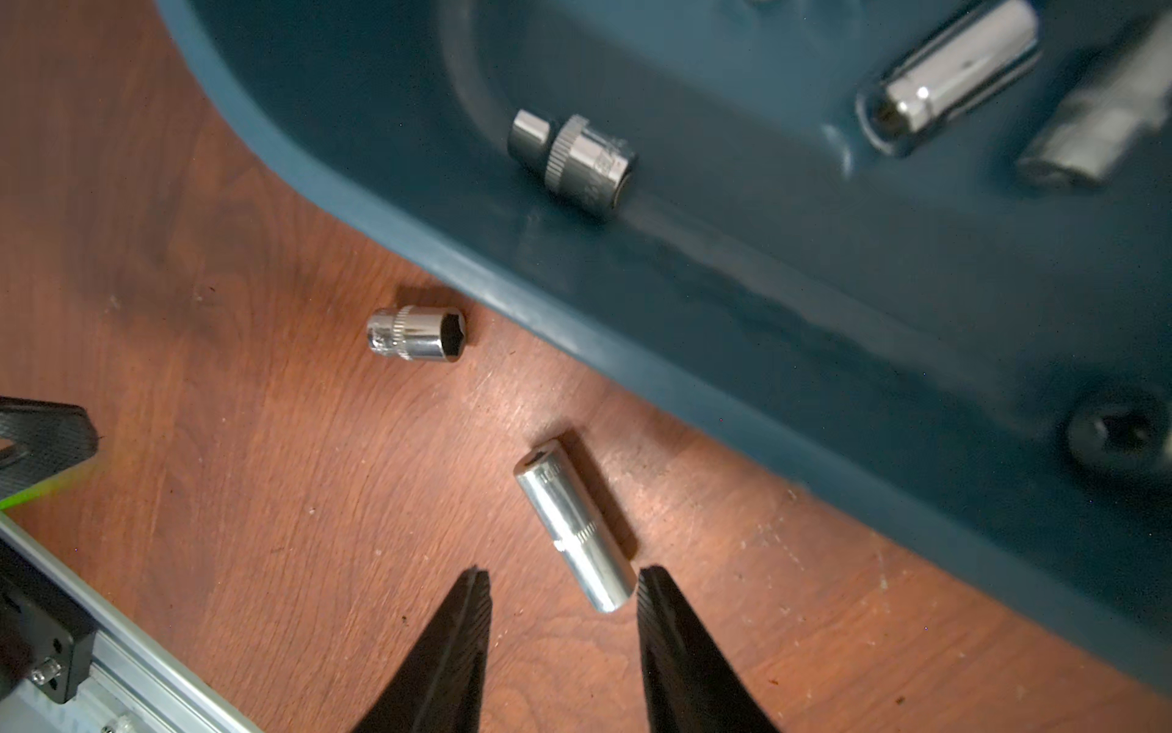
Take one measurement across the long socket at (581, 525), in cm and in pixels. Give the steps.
Real size ≈ 1.6 cm
Edges: (553, 542), (601, 514)
Apparent size = sqrt((601 - 553)^2 + (542 - 514)^2) = 56 px
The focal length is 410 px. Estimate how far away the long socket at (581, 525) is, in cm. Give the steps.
Distance = focal length * real size / apparent size = 410 * 1.6 / 56 = 11.7 cm
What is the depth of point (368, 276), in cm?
13.2
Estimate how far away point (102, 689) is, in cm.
23.8
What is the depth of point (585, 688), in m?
0.152
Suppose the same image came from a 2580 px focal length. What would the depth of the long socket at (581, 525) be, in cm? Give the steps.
Distance = focal length * real size / apparent size = 2580 * 1.6 / 56 = 73.7 cm
